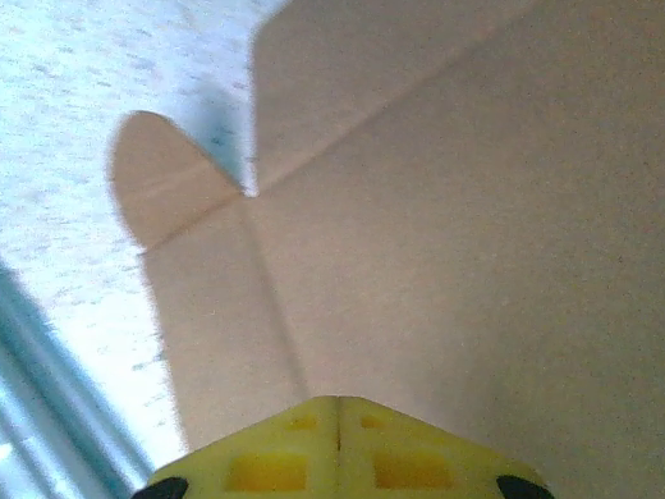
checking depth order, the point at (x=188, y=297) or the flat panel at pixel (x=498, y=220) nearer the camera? flat panel at pixel (x=498, y=220)
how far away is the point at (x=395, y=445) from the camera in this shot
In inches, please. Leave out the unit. 2.8
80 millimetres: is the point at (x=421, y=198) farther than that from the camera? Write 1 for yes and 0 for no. 1
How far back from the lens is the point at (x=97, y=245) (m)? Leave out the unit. 0.201
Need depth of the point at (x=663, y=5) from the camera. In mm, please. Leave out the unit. 110
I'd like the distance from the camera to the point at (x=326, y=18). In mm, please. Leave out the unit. 151
